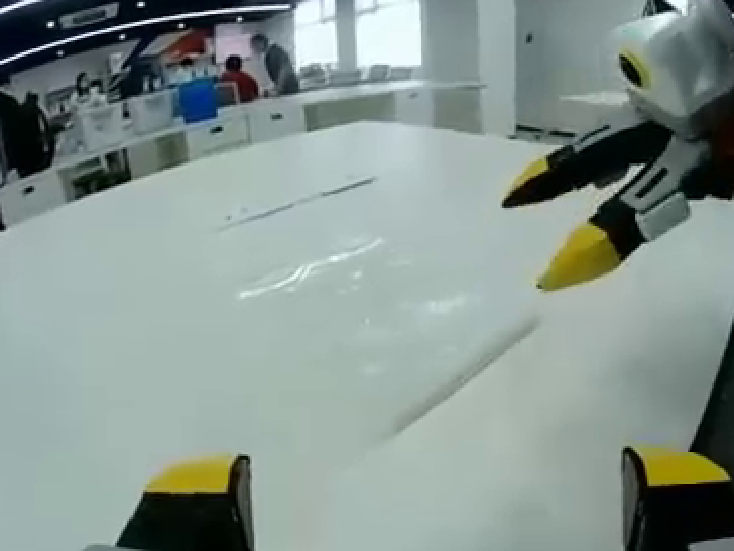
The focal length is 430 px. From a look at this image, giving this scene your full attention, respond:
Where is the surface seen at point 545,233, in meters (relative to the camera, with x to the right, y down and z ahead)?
(0.211, -0.050, 0.477)

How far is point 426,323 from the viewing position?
0.346 meters

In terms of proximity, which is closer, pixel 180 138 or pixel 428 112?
pixel 180 138

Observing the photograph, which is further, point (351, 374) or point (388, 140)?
point (388, 140)

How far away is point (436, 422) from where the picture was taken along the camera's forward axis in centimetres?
25.1

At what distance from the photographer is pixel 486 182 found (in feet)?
2.216

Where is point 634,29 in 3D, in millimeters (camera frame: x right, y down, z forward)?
(154, -149, 188)

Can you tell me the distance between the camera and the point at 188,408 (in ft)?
0.921

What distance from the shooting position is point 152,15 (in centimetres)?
445.4

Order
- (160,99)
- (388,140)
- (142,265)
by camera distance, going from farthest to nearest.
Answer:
(160,99), (388,140), (142,265)

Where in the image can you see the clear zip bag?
[351, 303]

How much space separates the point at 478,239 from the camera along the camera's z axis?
19.00 inches

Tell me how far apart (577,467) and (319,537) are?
0.144m

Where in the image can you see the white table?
(39,360)

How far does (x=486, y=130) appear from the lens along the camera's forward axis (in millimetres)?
4269

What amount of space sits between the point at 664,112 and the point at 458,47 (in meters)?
4.561

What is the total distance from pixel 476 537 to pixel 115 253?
2.007 feet

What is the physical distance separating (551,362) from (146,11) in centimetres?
630.0

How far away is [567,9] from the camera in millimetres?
3804
